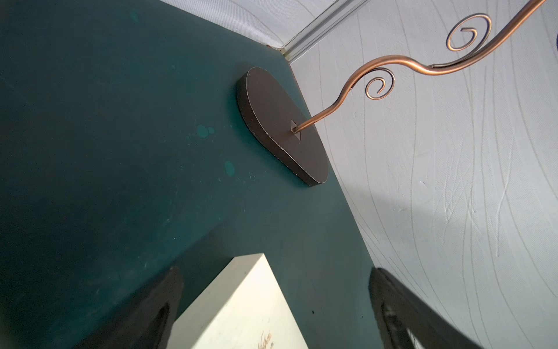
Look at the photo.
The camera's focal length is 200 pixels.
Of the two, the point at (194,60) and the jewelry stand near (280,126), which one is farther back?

Farther: the jewelry stand near (280,126)

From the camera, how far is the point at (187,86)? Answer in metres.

0.186 m or so.

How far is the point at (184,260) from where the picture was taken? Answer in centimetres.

Estimated at 13.8 cm.

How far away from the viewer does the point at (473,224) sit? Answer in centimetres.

The camera is 40.0 cm from the point at (473,224).

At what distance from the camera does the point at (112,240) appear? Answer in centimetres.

Roughly 11.1 cm from the viewpoint.

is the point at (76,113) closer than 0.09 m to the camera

no

